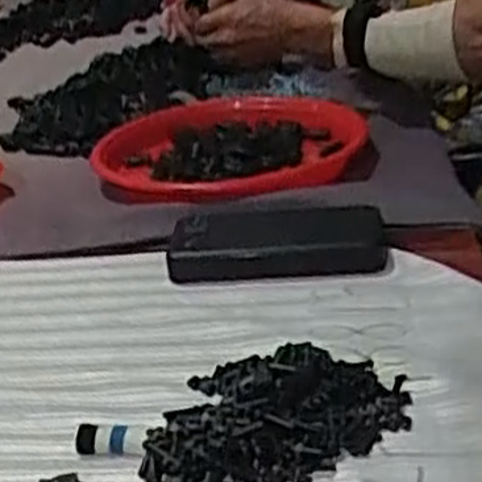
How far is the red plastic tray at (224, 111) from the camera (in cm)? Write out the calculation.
Endpoints: (89, 157), (368, 137)
Real span: about 22.6 cm
Apparent span = sqrt((368 - 89)^2 + (157 - 137)^2) = 280 px
Focal length: about 940 px
Distance from the camera = focal length * real span / apparent span = 940 * 22.6 / 280 = 75.9 cm
